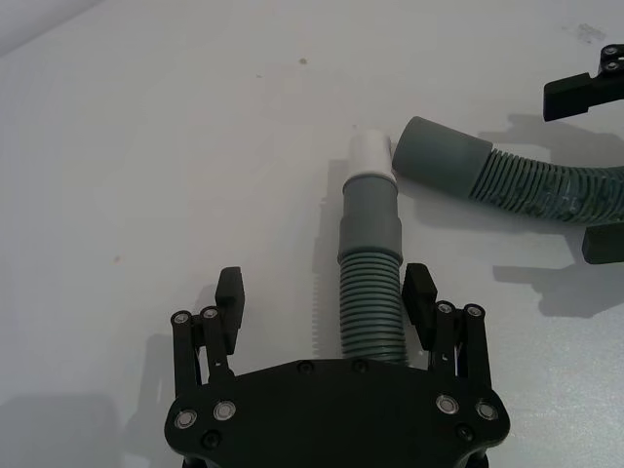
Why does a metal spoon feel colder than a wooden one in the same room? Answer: Metal conducts heat away from your hand faster than wood does.
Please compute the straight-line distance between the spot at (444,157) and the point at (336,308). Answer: 2.9 inches
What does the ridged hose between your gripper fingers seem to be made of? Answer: It seems to be made of flexible grey-green plastic.
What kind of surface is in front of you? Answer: It is a plain, pale surface with a few small marks on it.
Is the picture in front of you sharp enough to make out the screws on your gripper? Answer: Yes, reasonably sharp
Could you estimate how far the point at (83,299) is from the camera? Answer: 5.4 inches
